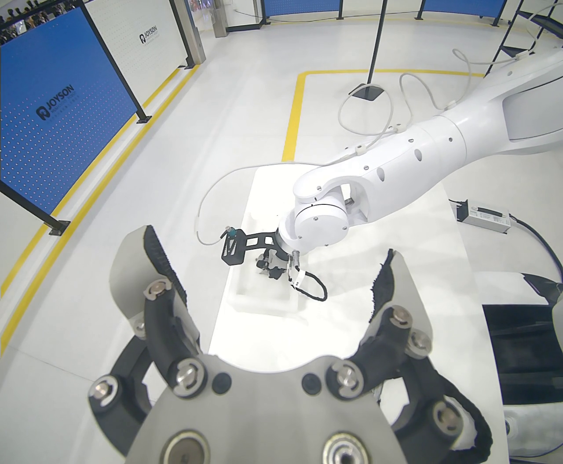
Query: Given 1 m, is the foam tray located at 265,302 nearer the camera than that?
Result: Yes.
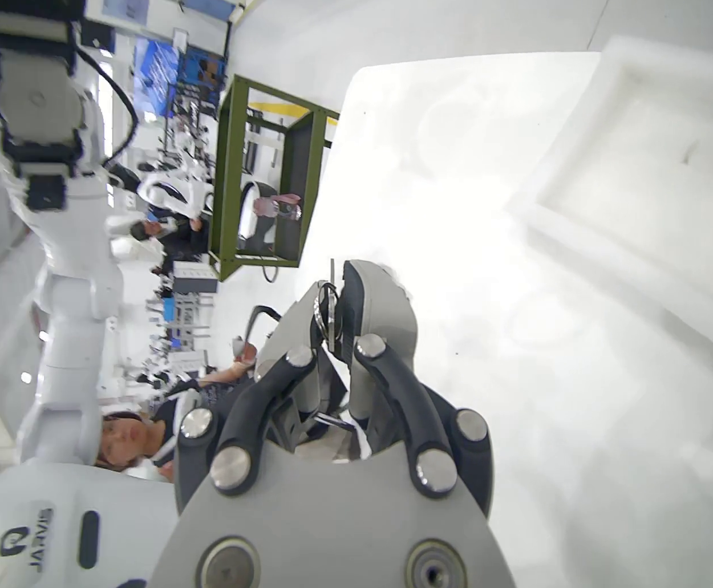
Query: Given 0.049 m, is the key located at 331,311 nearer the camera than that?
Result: No.
